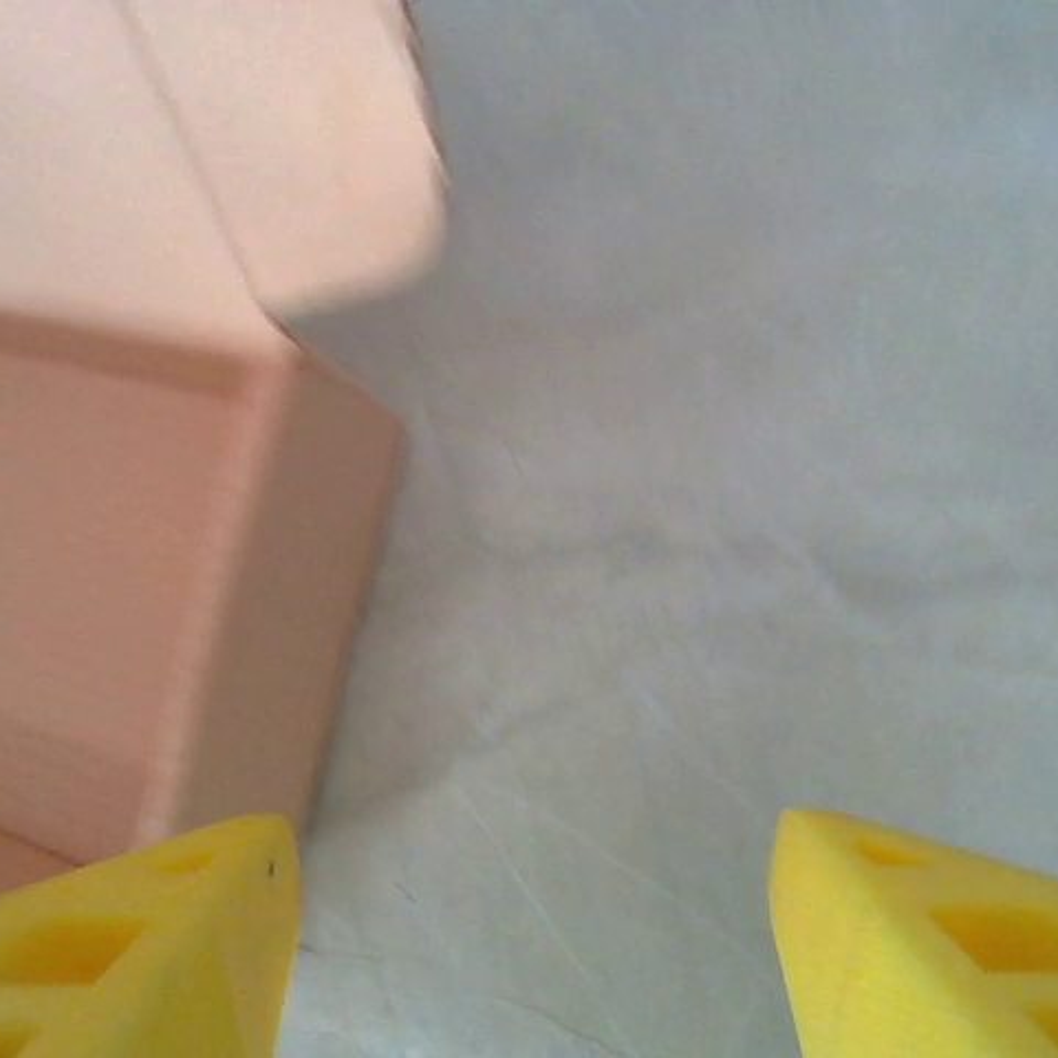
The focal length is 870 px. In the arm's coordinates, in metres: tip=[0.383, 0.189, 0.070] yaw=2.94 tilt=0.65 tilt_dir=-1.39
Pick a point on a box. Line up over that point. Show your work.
Box: at (104, 494)
Spot straight below the gripper: (622, 782)
Offset right in the image ≈ -0.109 m
Offset up in the image ≈ 0.056 m
Image right, in the arm's axes = (cos(yaw), sin(yaw)) = (cos(2.94), sin(2.94)) = (-0.980, 0.200)
Image up, in the arm's axes = (-sin(yaw), cos(yaw)) = (-0.200, -0.980)
Move = offset right × image right + offset up × image up = -0.109 × (-0.980, 0.200) + 0.056 × (-0.200, -0.980) = (0.096, -0.077) m
Goal = tip + move = (0.383, 0.189) + (0.096, -0.077) = (0.479, 0.112) m
Distance to move = √(0.096² + (-0.077)²) = 0.123 m
Lined up to begin with (within 0.02 m)? 0.123 ≥ 0.02, so no
